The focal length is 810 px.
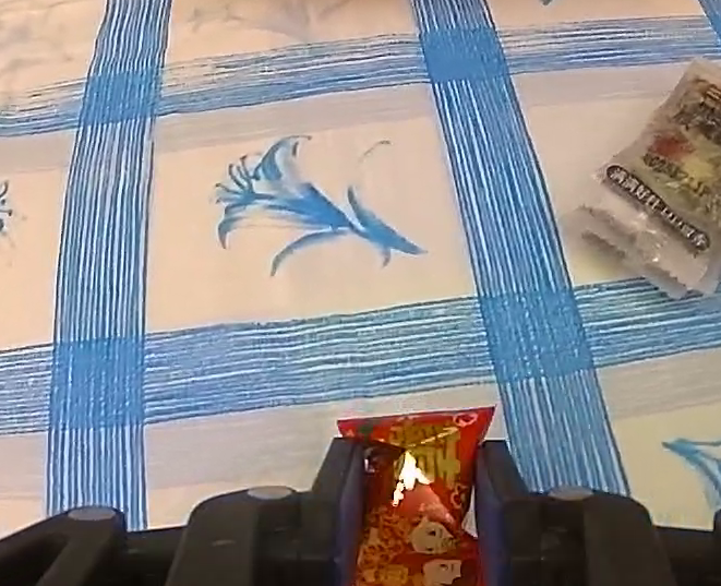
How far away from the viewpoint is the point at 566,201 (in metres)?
0.239

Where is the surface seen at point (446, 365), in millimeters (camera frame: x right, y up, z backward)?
(22, -19, -213)

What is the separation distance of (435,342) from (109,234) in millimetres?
105

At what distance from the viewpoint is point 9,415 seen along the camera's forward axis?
21.1 cm

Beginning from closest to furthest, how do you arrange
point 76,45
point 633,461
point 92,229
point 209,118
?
point 633,461 → point 92,229 → point 209,118 → point 76,45

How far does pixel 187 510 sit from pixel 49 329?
0.070m

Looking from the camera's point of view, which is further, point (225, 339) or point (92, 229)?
point (92, 229)

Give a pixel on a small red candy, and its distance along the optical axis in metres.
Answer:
(417, 530), 0.141 metres

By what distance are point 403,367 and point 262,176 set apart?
0.259 feet

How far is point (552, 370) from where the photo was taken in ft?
0.689

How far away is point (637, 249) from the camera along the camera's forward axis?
0.695 ft

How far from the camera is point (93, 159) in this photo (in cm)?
25.8

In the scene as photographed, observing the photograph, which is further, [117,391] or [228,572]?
[117,391]

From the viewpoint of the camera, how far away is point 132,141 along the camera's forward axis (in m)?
0.262

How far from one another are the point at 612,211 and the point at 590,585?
151 mm

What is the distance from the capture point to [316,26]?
287 mm

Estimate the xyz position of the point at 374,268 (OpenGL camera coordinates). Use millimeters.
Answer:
(4, 7, -230)

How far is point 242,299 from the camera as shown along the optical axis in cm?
22.7
